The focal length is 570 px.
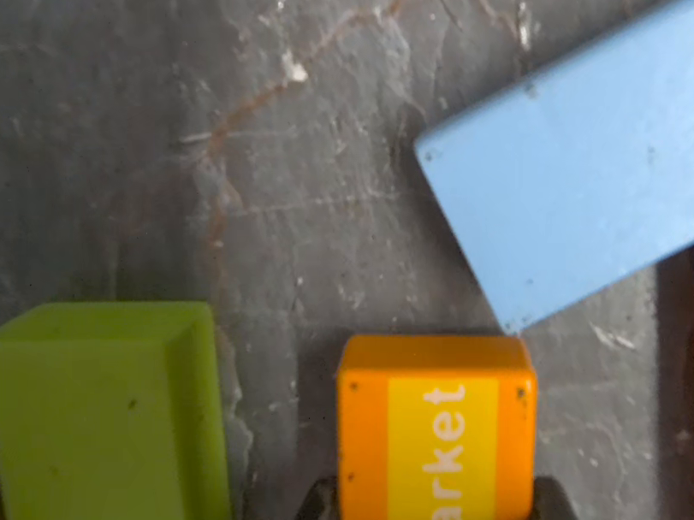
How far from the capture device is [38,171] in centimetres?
10.3

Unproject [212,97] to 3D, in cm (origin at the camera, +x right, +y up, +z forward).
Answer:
(-2.1, 2.5, 9.4)

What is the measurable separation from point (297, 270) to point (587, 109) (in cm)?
5.3

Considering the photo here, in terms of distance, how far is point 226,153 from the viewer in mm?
96

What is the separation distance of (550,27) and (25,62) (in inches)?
3.28

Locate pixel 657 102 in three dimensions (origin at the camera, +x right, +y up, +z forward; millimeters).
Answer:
(41, 19, 68)

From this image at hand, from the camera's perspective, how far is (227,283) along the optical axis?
0.103 m

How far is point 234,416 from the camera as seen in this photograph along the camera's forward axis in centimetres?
11.0

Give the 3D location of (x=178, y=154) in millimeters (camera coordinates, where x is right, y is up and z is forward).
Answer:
(-27, 17, 98)

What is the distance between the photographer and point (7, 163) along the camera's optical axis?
103 millimetres

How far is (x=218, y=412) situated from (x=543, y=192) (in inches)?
2.65

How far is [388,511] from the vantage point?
0.290ft

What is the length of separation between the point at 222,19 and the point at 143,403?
0.056m

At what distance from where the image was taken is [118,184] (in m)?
0.101

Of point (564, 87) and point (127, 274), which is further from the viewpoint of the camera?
point (127, 274)

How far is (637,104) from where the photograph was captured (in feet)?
0.225

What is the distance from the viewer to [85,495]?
102 mm

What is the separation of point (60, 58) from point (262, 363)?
0.057 m

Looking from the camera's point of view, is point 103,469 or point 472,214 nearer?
point 472,214

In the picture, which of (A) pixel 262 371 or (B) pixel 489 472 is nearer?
(B) pixel 489 472

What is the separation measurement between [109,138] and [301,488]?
6.7cm
